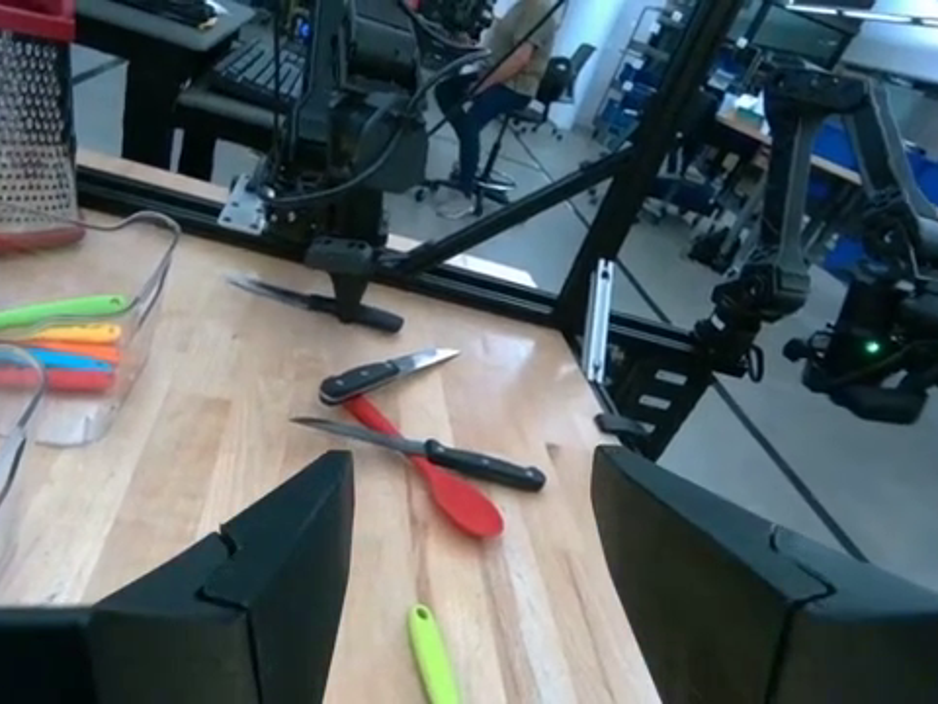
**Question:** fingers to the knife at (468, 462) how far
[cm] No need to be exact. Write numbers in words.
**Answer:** Forty centimetres.

